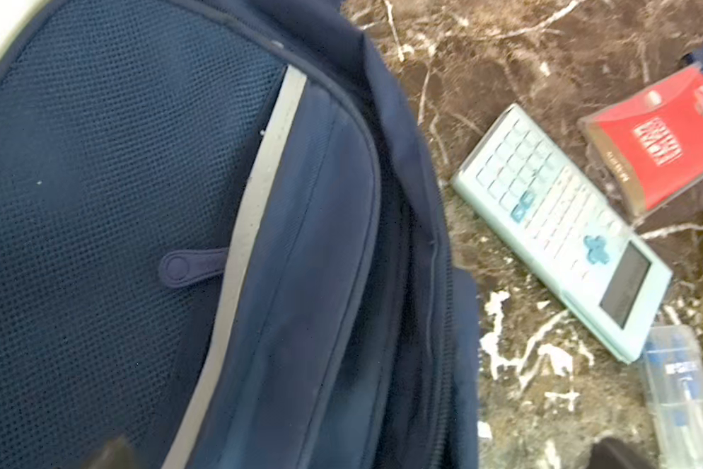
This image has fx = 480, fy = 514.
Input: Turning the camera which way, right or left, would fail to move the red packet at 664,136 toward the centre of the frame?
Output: left
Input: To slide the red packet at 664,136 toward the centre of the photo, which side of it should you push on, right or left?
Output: right
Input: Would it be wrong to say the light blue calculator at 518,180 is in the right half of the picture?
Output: no
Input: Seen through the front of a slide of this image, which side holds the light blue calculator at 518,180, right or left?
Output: right
